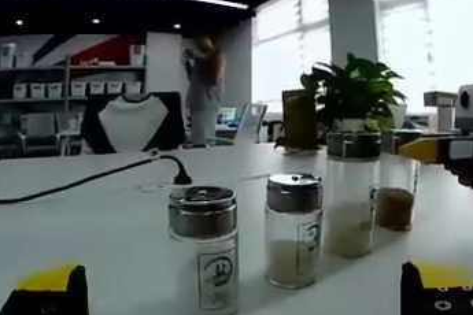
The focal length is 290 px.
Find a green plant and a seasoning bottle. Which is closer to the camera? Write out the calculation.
Green plant: at (357, 89), depth ~ 92.5 cm
Seasoning bottle: at (294, 208), depth ~ 20.8 cm
Depths: 20.8 < 92.5
Closer to the camera: seasoning bottle
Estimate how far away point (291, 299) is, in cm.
19.9
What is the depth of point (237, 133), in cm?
291.3
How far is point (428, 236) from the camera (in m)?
0.286
